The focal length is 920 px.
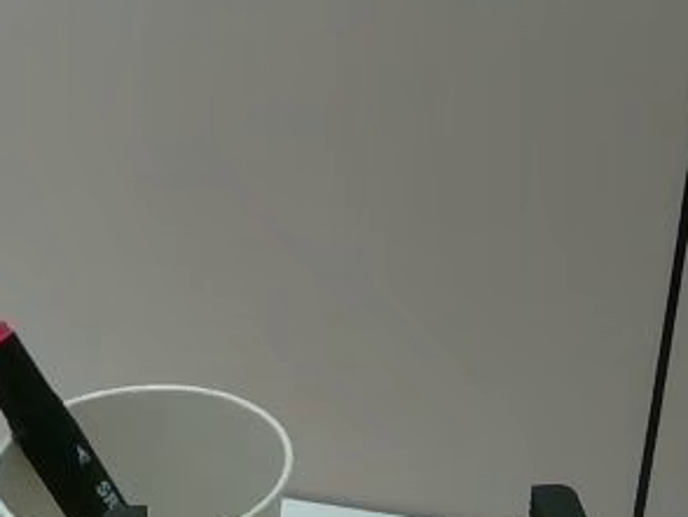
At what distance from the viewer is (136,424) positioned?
314mm

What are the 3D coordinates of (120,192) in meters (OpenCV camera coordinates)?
(-0.101, -0.030, 0.414)

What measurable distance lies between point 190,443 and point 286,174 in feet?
0.426

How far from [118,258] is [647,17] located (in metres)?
0.250

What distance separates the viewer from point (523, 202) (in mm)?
373

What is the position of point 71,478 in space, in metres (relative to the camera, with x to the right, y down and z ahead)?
(-0.084, 0.068, 0.281)

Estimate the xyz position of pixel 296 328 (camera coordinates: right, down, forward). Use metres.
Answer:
(-0.022, 0.032, 0.420)

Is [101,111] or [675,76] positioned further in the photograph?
[101,111]

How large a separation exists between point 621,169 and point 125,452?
21.3 cm

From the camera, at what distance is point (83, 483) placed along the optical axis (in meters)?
0.283

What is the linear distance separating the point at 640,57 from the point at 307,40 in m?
0.127

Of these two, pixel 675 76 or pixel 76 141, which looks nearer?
pixel 675 76

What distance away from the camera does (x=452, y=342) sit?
404 millimetres

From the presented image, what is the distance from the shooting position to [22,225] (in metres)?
0.432

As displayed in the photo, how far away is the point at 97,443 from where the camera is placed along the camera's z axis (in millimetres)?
310

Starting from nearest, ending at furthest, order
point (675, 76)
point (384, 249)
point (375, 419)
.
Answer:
point (675, 76), point (384, 249), point (375, 419)

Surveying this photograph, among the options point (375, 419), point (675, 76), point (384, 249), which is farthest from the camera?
point (375, 419)

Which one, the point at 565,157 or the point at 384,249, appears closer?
the point at 565,157

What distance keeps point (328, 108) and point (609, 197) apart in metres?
0.117

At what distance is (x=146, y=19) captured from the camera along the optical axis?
0.381 meters

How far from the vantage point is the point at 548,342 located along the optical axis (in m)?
0.394

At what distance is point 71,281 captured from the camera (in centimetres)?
43.8

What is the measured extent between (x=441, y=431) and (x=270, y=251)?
0.371 ft
